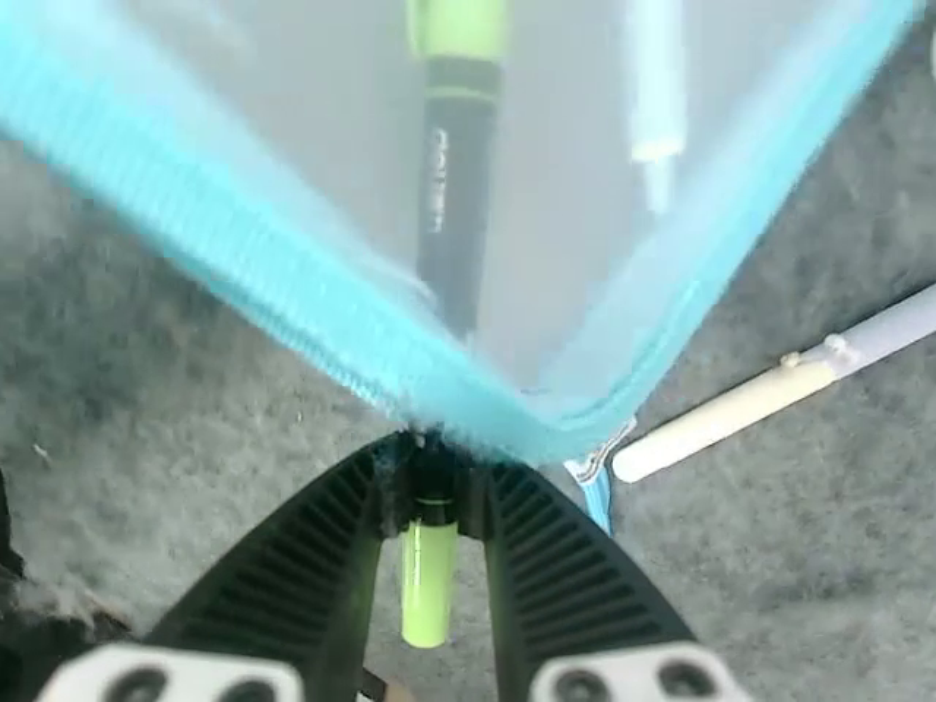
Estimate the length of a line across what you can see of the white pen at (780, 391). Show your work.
True span ≈ 1.3 cm
Edges: (769, 368), (788, 406)
Span in pixels = √((788 - 769)² + (406 - 368)²) = 42 px
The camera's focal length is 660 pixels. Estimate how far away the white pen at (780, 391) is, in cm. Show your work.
Depth = focal length × true span / span in pixels = 660 × 1.3 / 42 = 20.4 cm
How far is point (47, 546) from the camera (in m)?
0.239
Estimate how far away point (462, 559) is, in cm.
24.2
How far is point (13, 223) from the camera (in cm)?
19.2
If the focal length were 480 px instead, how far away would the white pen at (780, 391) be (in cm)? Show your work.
Depth = focal length × true span / span in pixels = 480 × 1.3 / 42 = 14.9 cm
